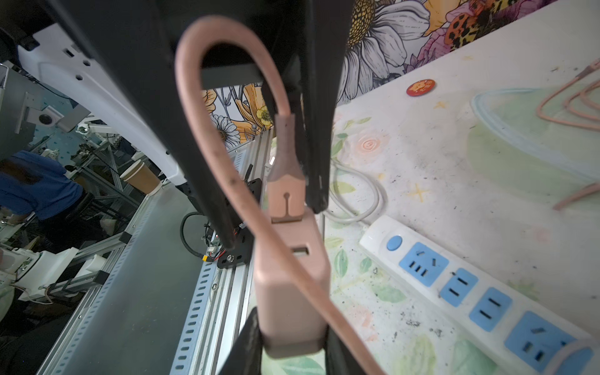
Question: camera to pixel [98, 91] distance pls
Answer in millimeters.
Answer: The depth is 238mm.

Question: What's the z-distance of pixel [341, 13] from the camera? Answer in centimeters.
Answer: It's 7.2cm away.

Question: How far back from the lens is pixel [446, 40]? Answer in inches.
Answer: The depth is 19.0in.

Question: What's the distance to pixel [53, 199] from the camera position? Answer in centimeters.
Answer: Maybe 187.0cm.

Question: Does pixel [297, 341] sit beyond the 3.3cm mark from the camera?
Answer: Yep.

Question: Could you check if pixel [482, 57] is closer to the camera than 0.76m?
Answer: Yep.

